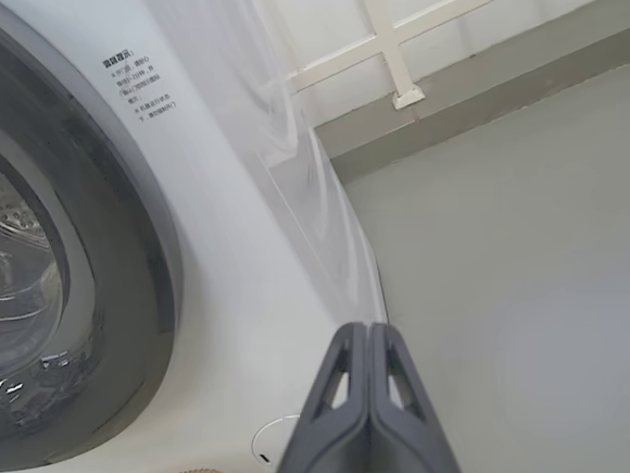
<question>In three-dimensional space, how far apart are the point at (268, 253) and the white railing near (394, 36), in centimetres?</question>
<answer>approx. 80.3 centimetres</answer>
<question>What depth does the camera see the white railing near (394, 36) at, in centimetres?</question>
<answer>approx. 109.2 centimetres</answer>
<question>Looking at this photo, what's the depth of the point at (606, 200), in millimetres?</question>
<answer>approx. 755 millimetres</answer>
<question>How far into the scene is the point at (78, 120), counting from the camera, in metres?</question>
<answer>approx. 0.348 metres</answer>
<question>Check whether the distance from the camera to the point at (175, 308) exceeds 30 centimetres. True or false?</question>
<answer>true</answer>
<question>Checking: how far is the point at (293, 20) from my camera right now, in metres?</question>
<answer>approx. 1.110 metres</answer>
